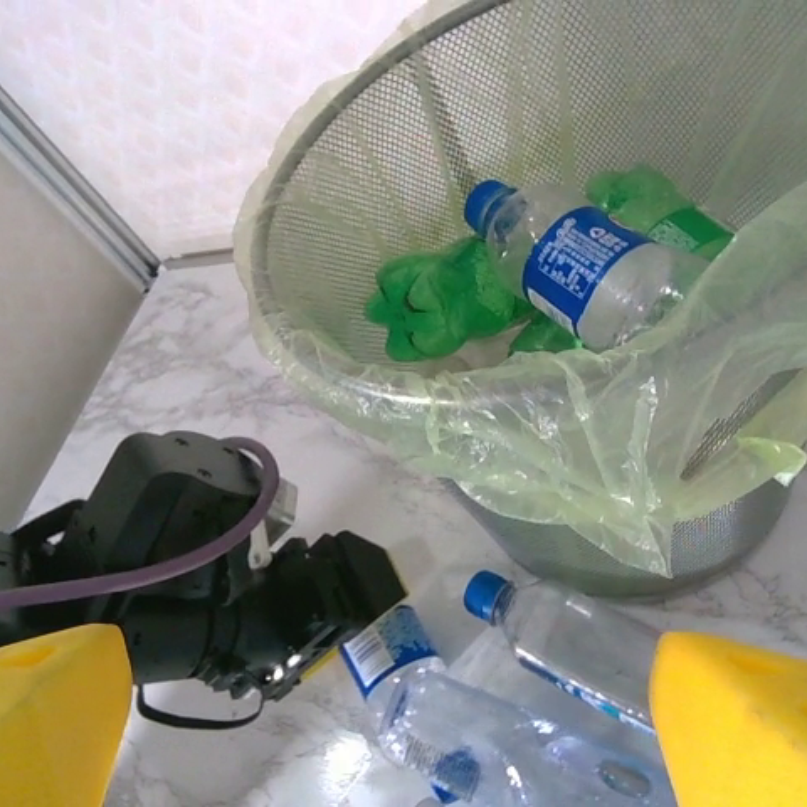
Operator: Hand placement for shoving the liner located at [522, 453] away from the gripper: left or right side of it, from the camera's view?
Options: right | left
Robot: left
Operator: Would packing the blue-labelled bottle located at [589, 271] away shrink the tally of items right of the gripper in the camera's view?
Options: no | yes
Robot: yes
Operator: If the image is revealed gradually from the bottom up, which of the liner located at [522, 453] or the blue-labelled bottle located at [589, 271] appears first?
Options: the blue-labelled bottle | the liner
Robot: the liner
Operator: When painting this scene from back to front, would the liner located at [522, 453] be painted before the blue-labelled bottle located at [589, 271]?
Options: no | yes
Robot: no
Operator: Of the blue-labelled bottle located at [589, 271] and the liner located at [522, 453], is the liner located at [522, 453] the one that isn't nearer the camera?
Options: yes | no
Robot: no
